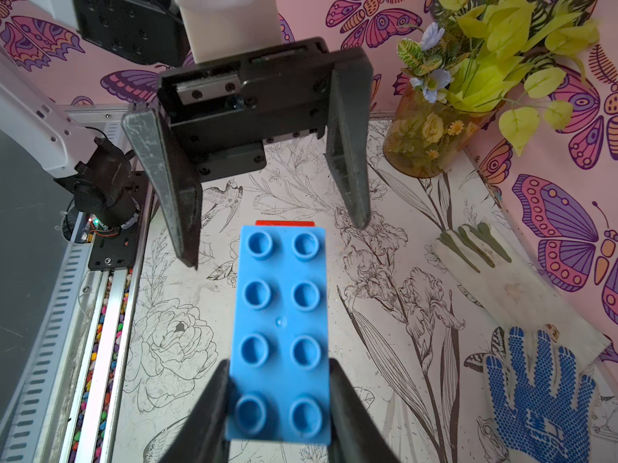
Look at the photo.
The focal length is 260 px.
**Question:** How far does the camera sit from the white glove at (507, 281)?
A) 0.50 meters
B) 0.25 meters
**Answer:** A

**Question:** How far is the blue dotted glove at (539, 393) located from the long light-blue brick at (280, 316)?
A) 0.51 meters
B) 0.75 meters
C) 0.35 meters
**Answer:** A

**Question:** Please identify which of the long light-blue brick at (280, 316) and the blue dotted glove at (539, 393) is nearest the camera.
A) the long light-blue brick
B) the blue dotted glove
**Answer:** A

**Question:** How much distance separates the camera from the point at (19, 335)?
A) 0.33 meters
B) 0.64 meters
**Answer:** A

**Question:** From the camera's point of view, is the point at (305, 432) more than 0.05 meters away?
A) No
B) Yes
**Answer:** B

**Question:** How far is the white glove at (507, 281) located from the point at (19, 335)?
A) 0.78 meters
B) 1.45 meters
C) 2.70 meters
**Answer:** A

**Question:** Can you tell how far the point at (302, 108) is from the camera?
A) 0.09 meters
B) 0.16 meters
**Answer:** B

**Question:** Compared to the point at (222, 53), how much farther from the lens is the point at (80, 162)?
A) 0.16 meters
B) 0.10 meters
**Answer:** A

